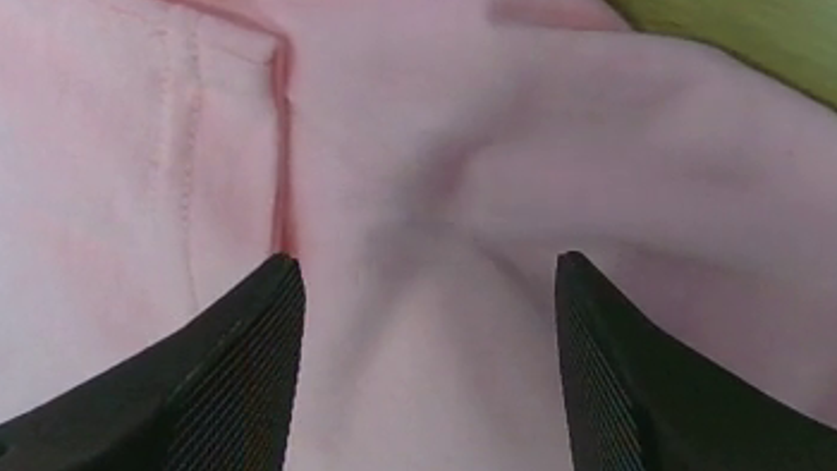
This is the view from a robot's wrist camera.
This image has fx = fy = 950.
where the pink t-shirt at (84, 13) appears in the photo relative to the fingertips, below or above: above
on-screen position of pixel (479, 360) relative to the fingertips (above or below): below
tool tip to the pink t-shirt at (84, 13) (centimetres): 8.7
